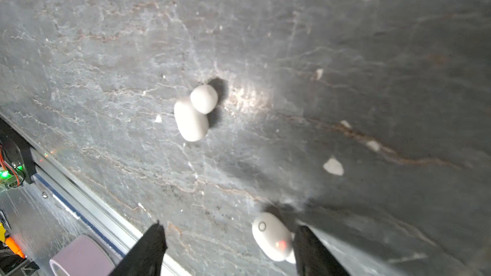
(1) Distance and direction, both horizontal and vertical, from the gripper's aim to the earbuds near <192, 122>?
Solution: left by 1.7 centimeters, up by 4.0 centimeters
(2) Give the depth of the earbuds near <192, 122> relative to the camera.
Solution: approx. 9.9 centimeters
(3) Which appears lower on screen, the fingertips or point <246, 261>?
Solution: point <246, 261>
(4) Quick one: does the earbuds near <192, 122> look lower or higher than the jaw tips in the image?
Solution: higher
